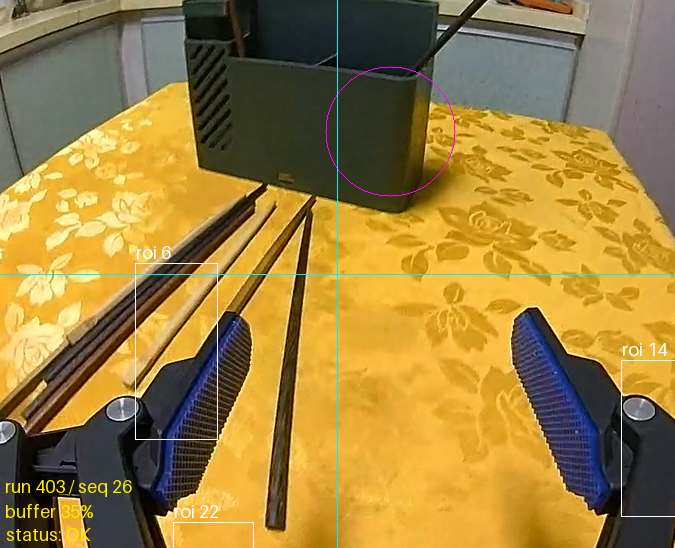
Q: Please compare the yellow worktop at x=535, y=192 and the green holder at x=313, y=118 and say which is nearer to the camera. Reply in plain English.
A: Between the green holder at x=313, y=118 and the yellow worktop at x=535, y=192, the nearer to the camera turns out to be the green holder.
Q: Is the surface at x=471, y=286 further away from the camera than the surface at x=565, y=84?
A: No.
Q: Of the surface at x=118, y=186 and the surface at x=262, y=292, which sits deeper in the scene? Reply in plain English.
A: In terms of distance to the camera, between the surface at x=118, y=186 and the surface at x=262, y=292 the larger belongs to the surface at x=118, y=186.
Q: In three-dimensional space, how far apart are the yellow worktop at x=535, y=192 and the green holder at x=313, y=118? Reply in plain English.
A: Measured point to point, the yellow worktop at x=535, y=192 and the green holder at x=313, y=118 are 21.8 centimeters apart.
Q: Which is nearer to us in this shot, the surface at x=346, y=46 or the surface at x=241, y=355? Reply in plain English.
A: Measured from the camera, the closer of the surface at x=346, y=46 and the surface at x=241, y=355 is the surface at x=241, y=355.
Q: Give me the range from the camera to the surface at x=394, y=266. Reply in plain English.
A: The estimated depth of the surface at x=394, y=266 from the camera is 31.6 centimeters.
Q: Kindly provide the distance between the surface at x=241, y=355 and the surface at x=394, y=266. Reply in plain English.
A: Going straight from the surface at x=241, y=355 to the surface at x=394, y=266 covers 21.1 centimeters.
